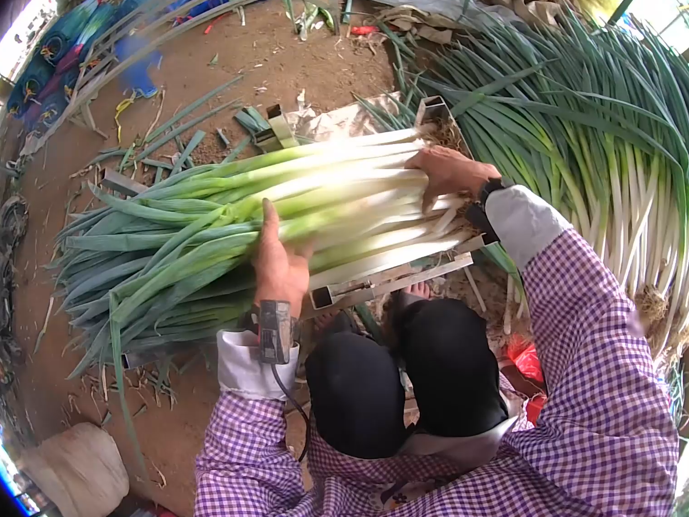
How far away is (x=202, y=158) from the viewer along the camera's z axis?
0.86 meters

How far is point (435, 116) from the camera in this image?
47.0cm

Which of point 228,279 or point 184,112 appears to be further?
point 184,112

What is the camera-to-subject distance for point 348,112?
0.82 metres

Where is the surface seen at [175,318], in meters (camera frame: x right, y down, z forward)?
(-0.311, 0.113, 0.439)

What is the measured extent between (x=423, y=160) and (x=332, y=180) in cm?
14.2

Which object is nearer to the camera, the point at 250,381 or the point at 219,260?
the point at 250,381

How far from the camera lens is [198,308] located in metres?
0.44

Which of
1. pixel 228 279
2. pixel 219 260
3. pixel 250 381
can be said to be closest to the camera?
pixel 250 381

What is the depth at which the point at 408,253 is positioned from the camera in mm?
492

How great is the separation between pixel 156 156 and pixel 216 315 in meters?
0.83

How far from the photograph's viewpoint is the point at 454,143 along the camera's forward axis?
1.513ft

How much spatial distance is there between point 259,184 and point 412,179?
25.1 cm

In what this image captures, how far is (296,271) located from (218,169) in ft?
0.86

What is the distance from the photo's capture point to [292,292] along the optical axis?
0.34 metres

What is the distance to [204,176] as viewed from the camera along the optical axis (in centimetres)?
45.1

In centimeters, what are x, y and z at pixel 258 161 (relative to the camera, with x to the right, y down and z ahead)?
(-15.7, -17.0, 46.3)

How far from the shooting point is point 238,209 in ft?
1.21

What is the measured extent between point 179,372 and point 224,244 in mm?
749

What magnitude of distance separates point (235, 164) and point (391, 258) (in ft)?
1.08

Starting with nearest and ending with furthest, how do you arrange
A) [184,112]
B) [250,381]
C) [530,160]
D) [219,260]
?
[250,381]
[219,260]
[530,160]
[184,112]

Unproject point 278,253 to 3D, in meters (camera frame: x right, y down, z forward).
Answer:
(-0.083, -0.006, 0.346)
